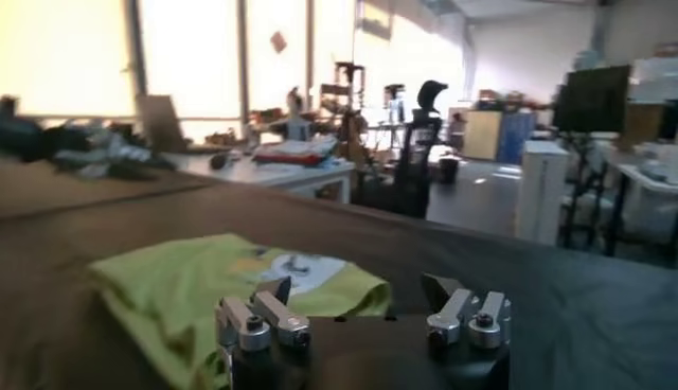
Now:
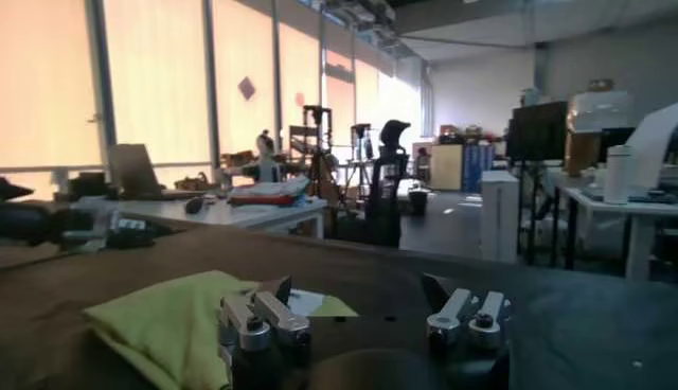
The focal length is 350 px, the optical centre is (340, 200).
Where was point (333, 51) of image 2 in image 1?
[370, 4]
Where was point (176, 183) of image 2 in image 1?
[206, 138]
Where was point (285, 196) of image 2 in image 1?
[311, 156]
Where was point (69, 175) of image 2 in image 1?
[102, 124]
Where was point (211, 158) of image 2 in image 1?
[240, 114]
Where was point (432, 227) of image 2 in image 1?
[462, 197]
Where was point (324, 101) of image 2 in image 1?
[358, 58]
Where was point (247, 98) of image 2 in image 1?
[278, 52]
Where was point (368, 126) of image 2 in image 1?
[401, 87]
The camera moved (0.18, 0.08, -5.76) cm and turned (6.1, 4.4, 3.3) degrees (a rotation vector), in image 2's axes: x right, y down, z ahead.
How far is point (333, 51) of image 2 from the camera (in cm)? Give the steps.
Match in image 1: (370, 4)
Lens distortion: small
Without the rotation = (370, 4) rotated by (-6.1, -4.4, -3.3) degrees = (333, 50)
Parallax in y = 50 − 51 = -1 px, too small to triangulate
Estimated depth ≈ 661.1 cm
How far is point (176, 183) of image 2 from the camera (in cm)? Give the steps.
Match in image 1: (206, 138)
Lens distortion: small
Without the rotation = (206, 138) rotated by (-6.1, -4.4, -3.3) degrees = (174, 183)
Parallax in x = 174 − 176 = -2 px, too small to triangulate
Estimated depth ≈ 390.5 cm
